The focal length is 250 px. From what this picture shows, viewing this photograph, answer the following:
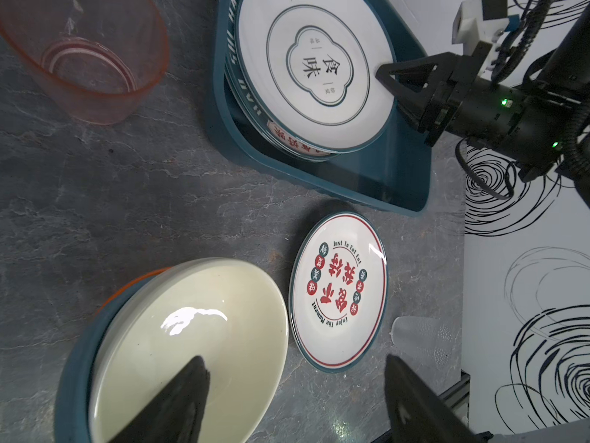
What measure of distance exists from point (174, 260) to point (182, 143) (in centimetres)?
10.0

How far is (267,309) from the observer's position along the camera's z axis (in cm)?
18.1

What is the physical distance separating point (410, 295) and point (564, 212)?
0.454m

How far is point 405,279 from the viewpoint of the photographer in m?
0.476

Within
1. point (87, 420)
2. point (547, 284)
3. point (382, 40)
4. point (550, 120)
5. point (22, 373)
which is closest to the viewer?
point (87, 420)

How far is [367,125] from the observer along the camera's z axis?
297 mm

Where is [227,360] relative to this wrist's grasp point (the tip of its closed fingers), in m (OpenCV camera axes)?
(-0.053, 0.049, 0.099)

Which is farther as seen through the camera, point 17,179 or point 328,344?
point 328,344

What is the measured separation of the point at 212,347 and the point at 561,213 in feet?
2.679

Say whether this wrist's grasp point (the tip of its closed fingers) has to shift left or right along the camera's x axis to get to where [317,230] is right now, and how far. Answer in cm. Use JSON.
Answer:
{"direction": "right", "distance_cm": 2.9}

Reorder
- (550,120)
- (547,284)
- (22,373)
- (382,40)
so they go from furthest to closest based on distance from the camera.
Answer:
(547,284)
(382,40)
(550,120)
(22,373)

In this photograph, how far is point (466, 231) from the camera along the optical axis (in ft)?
2.398

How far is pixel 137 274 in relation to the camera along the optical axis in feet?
0.674

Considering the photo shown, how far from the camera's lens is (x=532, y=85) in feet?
0.817

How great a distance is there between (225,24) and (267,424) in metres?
0.365

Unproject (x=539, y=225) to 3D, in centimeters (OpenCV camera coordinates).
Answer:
(61.4, 0.9, 61.6)

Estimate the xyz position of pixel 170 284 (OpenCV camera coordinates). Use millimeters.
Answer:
(-62, 30, 124)

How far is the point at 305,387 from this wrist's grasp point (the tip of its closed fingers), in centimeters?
26.9

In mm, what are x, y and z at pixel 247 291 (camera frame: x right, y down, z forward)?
(-34, 47, 176)

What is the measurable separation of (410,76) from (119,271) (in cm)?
36.4

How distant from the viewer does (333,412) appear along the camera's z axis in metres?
0.347

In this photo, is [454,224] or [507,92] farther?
[454,224]

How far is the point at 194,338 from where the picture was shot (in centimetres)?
18.5

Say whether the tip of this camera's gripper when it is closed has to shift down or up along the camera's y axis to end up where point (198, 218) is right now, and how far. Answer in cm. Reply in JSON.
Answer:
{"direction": "up", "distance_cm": 5.5}

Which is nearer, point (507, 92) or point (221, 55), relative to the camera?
point (221, 55)

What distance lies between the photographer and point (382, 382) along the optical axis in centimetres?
42.1

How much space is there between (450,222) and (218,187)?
601mm
